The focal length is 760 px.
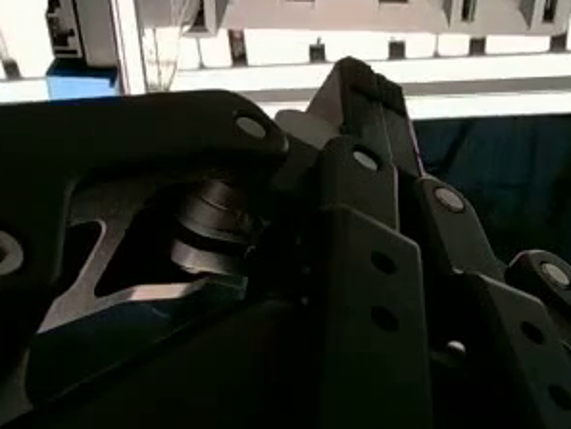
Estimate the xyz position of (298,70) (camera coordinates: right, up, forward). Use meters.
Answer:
(0.007, 0.074, 0.386)

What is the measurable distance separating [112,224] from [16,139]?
0.018m

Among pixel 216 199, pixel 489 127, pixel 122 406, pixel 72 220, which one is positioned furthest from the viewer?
pixel 489 127

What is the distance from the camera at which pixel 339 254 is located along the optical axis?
3.61 inches

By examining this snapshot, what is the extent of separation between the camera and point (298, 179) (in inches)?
4.54

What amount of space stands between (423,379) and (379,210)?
0.034 meters

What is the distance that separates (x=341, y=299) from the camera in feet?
0.278

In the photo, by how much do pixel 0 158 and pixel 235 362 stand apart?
35mm

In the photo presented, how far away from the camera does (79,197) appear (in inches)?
3.63

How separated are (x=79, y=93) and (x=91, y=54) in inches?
0.46

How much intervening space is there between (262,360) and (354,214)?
26 mm

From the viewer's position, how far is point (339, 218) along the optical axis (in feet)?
0.324

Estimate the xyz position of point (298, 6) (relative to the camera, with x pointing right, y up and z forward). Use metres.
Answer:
(0.006, 0.099, 0.356)

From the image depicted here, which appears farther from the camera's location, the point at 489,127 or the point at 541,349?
the point at 489,127

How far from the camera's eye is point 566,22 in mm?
339

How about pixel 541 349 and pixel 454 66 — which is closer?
pixel 541 349

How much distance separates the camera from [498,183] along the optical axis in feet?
4.734

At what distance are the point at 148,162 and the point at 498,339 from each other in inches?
1.92

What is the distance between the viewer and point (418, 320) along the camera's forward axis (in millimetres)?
88

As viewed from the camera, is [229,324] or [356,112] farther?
[356,112]

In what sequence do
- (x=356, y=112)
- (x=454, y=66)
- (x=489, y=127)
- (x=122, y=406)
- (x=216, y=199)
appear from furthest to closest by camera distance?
(x=489, y=127) → (x=454, y=66) → (x=356, y=112) → (x=216, y=199) → (x=122, y=406)

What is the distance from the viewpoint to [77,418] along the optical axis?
0.069m

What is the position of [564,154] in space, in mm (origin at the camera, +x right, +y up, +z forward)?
(520, 111, 1398)
